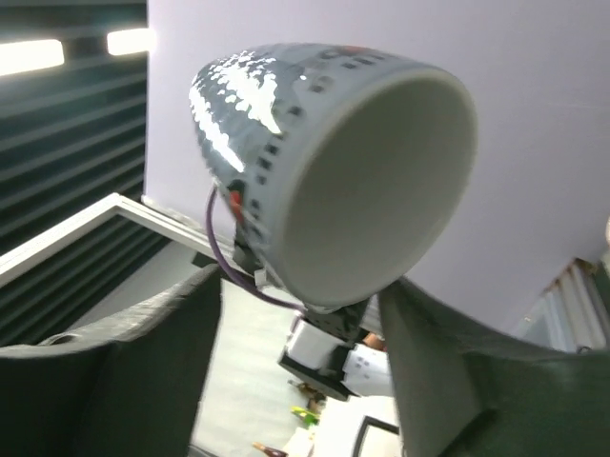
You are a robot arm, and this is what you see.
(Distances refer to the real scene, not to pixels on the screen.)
1. need distance the point at (538, 167) to the point at (176, 211)
Round it.
approx. 75 cm
2. The point at (595, 211) further away than the point at (168, 127)? (yes/no)
no
3. How far away does the point at (37, 21) sit from the point where this was shot? Round it.
approx. 194 cm
4. What is the depth value of the point at (470, 67)? Round it.
approx. 53 cm
5. From where this photo was taken, how far away is the point at (538, 167)? Round it.
approx. 56 cm
